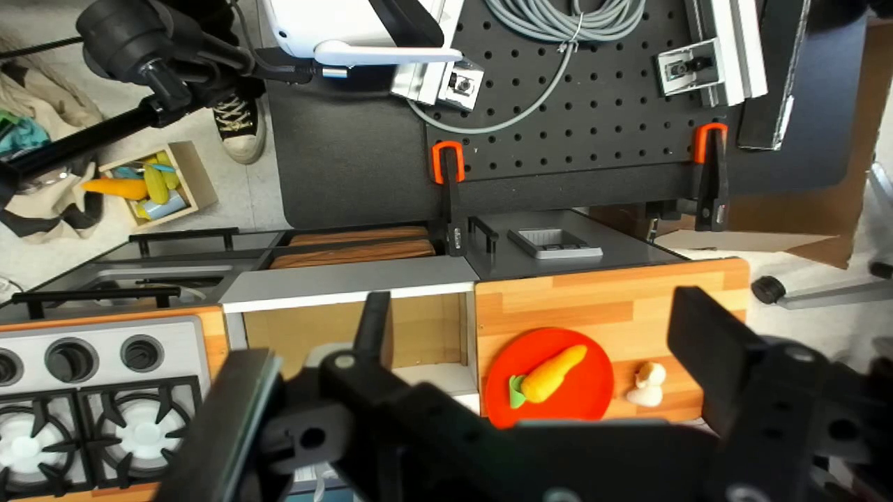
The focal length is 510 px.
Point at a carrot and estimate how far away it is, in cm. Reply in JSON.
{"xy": [555, 374], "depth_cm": 72.6}
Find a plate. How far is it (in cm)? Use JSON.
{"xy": [593, 397], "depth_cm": 75.4}
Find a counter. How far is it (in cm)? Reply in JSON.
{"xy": [627, 299], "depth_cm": 73.9}
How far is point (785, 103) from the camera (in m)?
0.595
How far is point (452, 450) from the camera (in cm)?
8.1
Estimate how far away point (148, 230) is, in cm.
110.8
